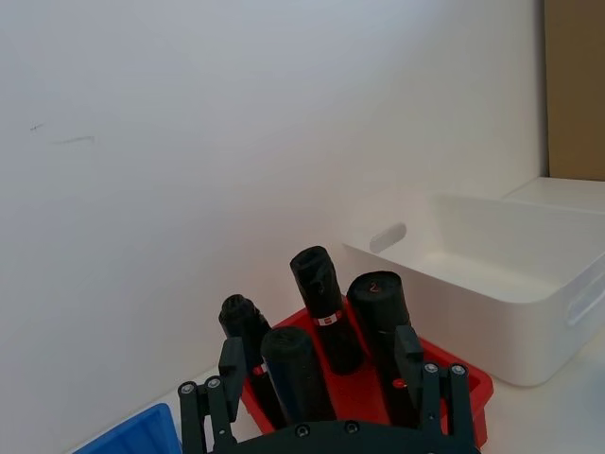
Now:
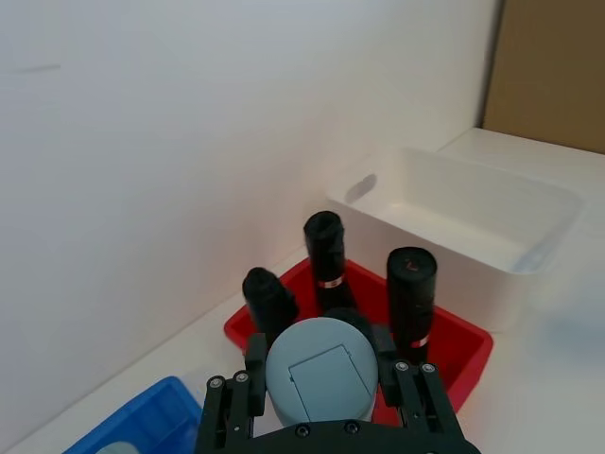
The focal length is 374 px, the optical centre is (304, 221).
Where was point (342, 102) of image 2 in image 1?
[361, 155]
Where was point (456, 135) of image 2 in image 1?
[515, 186]
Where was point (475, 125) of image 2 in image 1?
[542, 174]
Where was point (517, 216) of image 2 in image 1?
[561, 255]
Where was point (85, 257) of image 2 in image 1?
[110, 290]
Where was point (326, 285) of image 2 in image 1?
[320, 322]
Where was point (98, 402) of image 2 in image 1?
hidden
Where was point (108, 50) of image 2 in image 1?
[132, 121]
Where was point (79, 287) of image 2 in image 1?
[104, 316]
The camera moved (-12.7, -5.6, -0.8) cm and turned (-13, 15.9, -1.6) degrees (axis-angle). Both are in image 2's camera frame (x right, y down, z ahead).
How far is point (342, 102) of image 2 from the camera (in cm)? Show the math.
In image 1: (361, 155)
Lens distortion: small
Corrected for the turn = (361, 155) rotated by (13, -15.9, 1.6) degrees = (260, 62)
Shift in x = 260 - 342 = -82 px
Pixels from centre = 260 - 304 = -44 px
Depth = (focal length * move right - pixels from centre * move ahead) / shift = (374 * (-12.7) - (-44) * (-0.8)) / (-82) = (-4749.8 - 35.2) / (-82) = -4785 / (-82) = 58.4 cm
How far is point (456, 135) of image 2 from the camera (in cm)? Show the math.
In image 1: (515, 186)
Lens distortion: small
Corrected for the turn = (515, 186) rotated by (13, -15.9, 1.6) degrees = (402, 110)
Shift in x = 402 - 456 = -54 px
Pixels from centre = 402 - 304 = 98 px
Depth = (focal length * move right - pixels from centre * move ahead) / shift = (374 * (-12.7) - 98 * (-0.8)) / (-54) = (-4749.8 - (-78.4)) / (-54) = -4671.4 / (-54) = 86.5 cm
